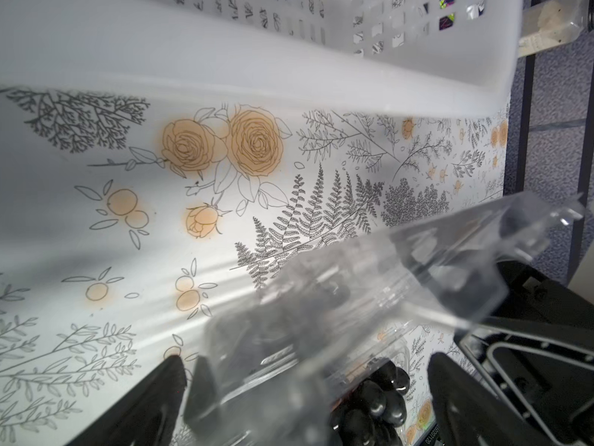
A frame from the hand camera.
Input: Is the leaf at pixel <109, 222> leftwards compared to the claw?
Options: Yes | No
Output: Yes
Input: Is the white basket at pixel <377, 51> leftwards compared to the claw?
Options: Yes | No
Output: No
Input: In the end effector frame, what up/down move lines me up with the leaf at pixel <109, 222>?
Options: down: 3 cm | up: 3 cm
Output: up: 3 cm
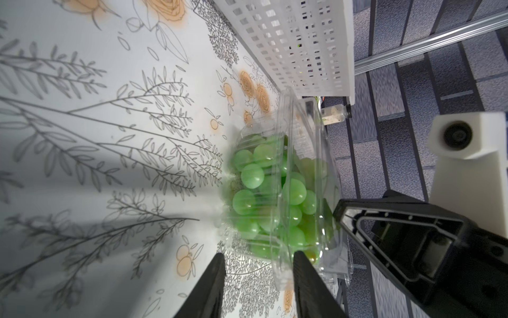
Input: Is the white basket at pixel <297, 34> leftwards compared to the claw?
Options: Yes | No
Output: No
Input: In the end effector frame, what up/down move lines me up with the white basket?
Options: down: 11 cm | up: 11 cm
Output: up: 11 cm
